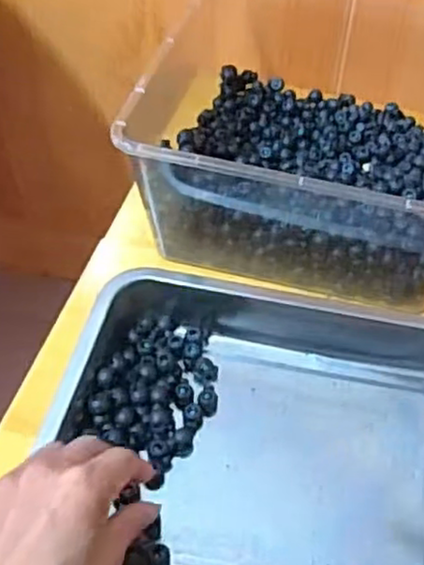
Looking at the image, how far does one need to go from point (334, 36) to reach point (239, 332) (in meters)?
0.37

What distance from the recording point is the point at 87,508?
14.77 inches

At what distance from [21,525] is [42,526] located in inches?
0.46

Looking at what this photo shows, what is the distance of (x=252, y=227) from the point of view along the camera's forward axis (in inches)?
22.43

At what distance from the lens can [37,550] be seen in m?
0.36

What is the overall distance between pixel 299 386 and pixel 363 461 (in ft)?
0.26

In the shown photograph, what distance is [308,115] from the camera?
73.5 centimetres

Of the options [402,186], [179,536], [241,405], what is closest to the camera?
[179,536]

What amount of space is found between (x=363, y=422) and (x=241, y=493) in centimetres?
11.1

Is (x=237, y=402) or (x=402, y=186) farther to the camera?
(x=402, y=186)

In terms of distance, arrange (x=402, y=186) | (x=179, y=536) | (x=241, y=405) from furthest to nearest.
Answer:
1. (x=402, y=186)
2. (x=241, y=405)
3. (x=179, y=536)

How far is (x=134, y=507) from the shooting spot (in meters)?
0.44

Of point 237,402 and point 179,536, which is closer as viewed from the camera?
point 179,536

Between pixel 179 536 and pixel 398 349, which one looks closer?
pixel 179 536

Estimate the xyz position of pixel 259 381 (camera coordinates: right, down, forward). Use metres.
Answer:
(0.040, 0.080, 0.554)

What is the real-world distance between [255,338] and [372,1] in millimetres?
383

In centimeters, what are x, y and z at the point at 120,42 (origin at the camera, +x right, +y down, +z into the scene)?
(-10.6, -28.5, 83.3)

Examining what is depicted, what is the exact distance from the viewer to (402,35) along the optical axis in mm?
714

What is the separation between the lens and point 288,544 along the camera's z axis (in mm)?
470

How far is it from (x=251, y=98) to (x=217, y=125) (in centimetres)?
6.7

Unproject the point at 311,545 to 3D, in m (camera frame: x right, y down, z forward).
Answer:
(0.069, 0.181, 0.470)

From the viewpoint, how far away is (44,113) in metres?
0.99

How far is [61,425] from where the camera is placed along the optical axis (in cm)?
48.3
